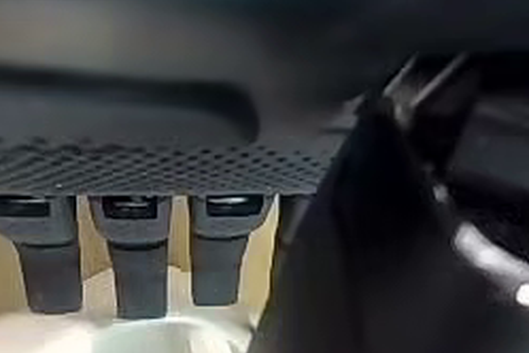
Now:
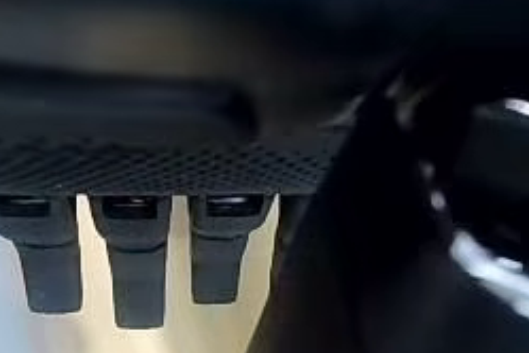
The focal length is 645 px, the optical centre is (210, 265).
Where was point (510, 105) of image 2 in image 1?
on the gripper
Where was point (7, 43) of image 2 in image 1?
on the gripper
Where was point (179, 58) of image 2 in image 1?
on the gripper
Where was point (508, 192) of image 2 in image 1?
on the gripper
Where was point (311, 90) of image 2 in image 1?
on the gripper
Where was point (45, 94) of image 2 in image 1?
on the gripper
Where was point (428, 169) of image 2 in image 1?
on the gripper
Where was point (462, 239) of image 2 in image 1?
on the gripper
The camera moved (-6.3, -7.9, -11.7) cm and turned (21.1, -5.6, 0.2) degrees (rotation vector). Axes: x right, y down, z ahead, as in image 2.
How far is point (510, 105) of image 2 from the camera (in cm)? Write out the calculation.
In image 1: it moves with the camera, so can't triangulate
Depth by eye ≈ 5.5 cm
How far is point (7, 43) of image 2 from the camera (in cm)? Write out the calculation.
In image 1: it moves with the camera, so can't triangulate
Depth by eye ≈ 5.8 cm
